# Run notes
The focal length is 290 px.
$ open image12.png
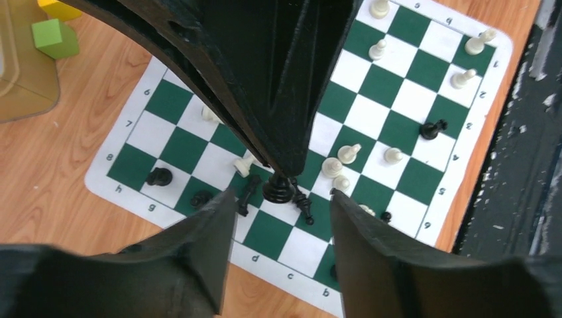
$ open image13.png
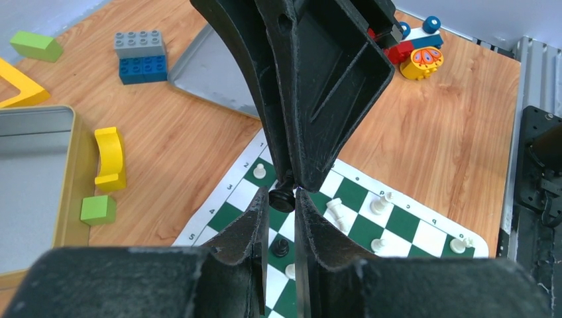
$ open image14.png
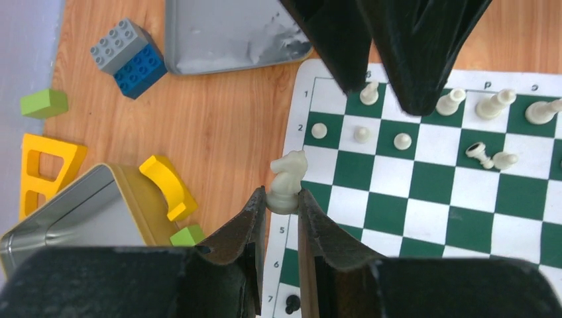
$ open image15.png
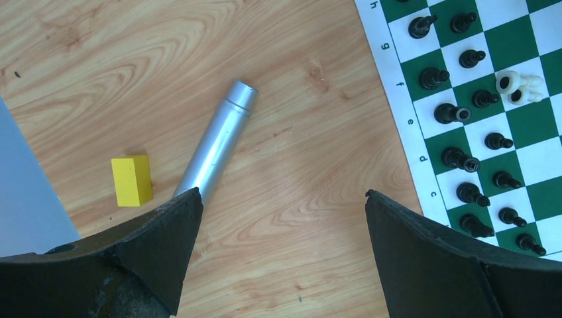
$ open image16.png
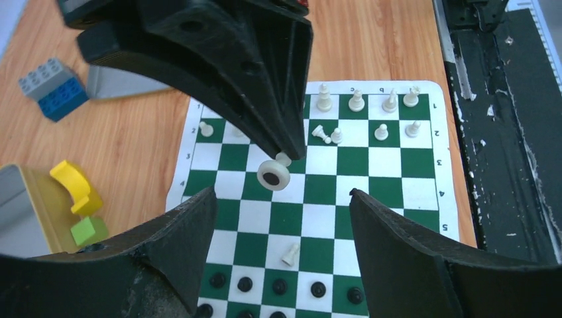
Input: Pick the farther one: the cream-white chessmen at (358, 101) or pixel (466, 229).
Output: The cream-white chessmen at (358, 101).
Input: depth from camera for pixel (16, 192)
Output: 0.379 metres.
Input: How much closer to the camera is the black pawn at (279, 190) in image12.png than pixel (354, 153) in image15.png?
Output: 0.139 metres.
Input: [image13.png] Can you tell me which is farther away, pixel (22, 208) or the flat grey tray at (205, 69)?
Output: The flat grey tray at (205, 69).
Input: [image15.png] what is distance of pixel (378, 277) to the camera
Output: 0.300 metres.
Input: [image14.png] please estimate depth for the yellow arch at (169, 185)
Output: 0.331 metres.
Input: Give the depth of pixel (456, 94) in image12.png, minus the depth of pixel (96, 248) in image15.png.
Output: 0.220 metres.
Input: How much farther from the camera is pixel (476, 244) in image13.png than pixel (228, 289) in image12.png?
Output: 0.091 metres.
